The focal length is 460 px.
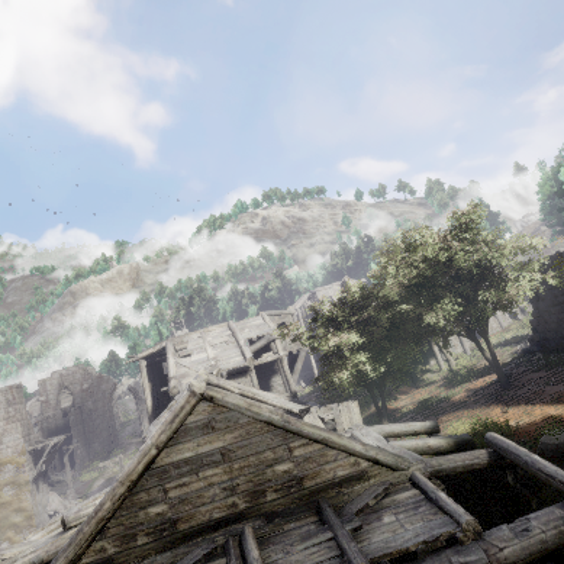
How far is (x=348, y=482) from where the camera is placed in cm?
1177

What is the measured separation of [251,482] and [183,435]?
6.20 feet

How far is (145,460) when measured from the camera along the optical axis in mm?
11017

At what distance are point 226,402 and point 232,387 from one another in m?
9.27

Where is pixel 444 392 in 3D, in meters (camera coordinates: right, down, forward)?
(9.36, 6.29, 29.43)

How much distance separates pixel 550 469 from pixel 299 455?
525 centimetres

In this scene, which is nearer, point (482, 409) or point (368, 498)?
point (368, 498)

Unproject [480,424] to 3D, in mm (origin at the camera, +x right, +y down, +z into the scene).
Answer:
(7302, 5177, 19005)

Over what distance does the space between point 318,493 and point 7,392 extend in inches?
1327

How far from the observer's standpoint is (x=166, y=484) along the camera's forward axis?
1114cm

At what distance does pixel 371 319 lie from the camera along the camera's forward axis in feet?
77.9

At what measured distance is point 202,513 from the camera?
1119 cm

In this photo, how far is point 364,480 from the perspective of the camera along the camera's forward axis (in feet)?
38.8

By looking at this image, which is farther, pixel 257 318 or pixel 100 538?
pixel 257 318

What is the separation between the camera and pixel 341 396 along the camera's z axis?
3953 centimetres

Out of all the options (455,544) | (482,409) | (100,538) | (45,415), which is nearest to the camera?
(455,544)

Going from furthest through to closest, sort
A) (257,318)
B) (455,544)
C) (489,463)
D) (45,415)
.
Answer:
(45,415) > (257,318) > (489,463) > (455,544)

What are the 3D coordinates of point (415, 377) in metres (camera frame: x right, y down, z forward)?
(9.26, 6.59, 35.24)

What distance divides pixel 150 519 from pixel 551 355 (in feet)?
72.8

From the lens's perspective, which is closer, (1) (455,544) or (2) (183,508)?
(1) (455,544)

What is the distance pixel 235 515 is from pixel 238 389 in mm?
9377

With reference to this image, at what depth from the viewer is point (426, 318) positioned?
71.6 feet

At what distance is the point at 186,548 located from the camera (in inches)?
423
